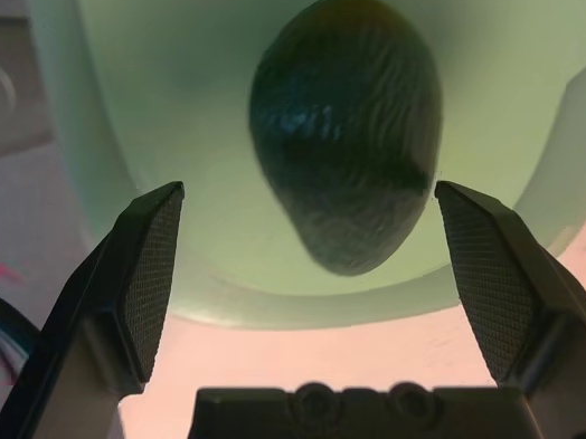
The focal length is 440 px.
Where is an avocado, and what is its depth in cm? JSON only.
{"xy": [348, 132], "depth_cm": 11.7}
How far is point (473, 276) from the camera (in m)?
0.10
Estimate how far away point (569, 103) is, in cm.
16.2
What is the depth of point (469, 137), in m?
0.17
